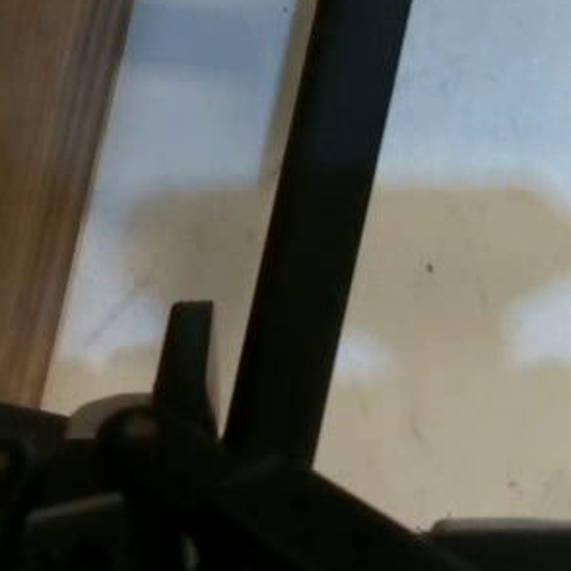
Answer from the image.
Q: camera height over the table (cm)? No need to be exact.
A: 26 centimetres
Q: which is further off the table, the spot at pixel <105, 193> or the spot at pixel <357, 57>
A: the spot at pixel <357, 57>
